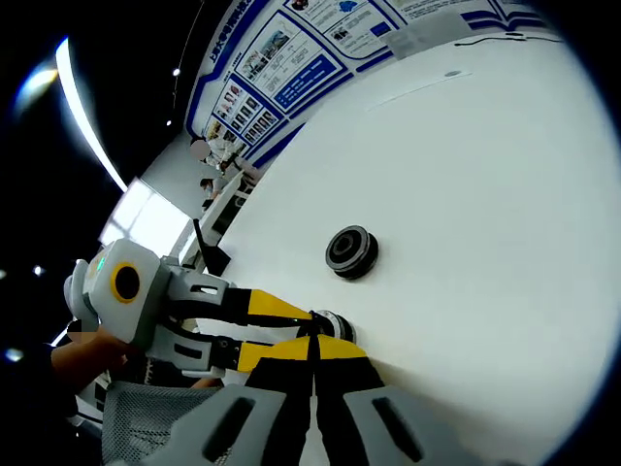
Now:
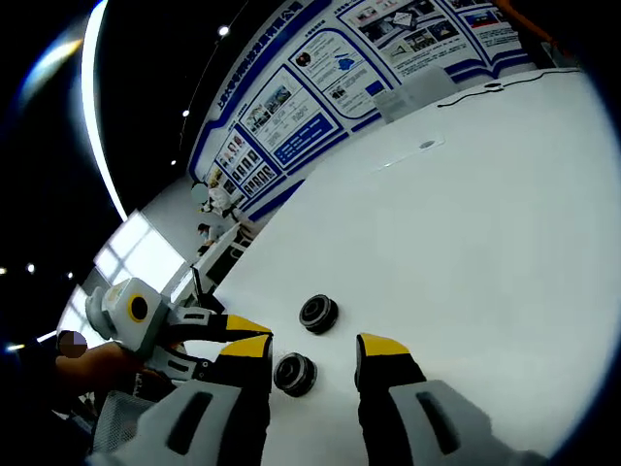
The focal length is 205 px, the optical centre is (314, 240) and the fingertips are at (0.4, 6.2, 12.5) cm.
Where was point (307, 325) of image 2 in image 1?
[338, 269]
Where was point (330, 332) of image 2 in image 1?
[371, 276]
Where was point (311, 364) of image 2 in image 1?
[348, 325]
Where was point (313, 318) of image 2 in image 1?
[347, 259]
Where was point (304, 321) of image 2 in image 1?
[333, 264]
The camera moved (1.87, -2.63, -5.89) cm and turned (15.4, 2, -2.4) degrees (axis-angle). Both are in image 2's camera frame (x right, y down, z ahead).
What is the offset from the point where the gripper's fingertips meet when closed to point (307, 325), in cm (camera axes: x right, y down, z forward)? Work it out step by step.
Match in image 1: (338, 269)
Lens distortion: small
Without the rotation = (338, 269) rotated by (-15.4, -2, 2.4) degrees = (330, 330)
Shift in x = 330 - 307 = 23 px
Pixels from centre = 330 - 314 = 16 px
Depth = (focal length × move right - pixels from centre × move ahead) / shift = (205 × 1.87 - 16 × (-5.89)) / 23 = (383.35 - (-94.24)) / 23 = 477.59 / 23 = 20.8 cm
Right of the camera ≈ -0.8 cm
Down from the camera ≈ 9.1 cm
From the fingertips = (right, down, depth) - fingertips = (-0.8, 9.1, 20.8) - (0.4, 6.2, 12.5) = (-1.2, 2.9, 8.3) cm
If I closed now, would that point be between the fingertips? no
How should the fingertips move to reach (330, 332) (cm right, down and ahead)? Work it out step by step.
Match in image 1: (371, 276)
Lens distortion: small
Without the rotation = (371, 276) rotated by (-15.4, -2, 2.4) degrees = (365, 339)
Shift in x = 365 - 330 = 35 px
Pixels from centre = 365 - 314 = 51 px
Depth = (focal length × move right - pixels from centre × move ahead) / shift = (205 × 1.87 - 51 × (-5.89)) / 35 = (383.35 - (-300.39)) / 35 = 683.74 / 35 = 19.5 cm
Right of the camera ≈ 1.6 cm
Down from the camera ≈ 9.4 cm
From the fingertips = (right, down, depth) - fingertips = (1.6, 9.4, 19.5) - (0.4, 6.2, 12.5) = (1.2, 3.2, 7.0) cm
If I closed now, would that point be between the fingertips? no
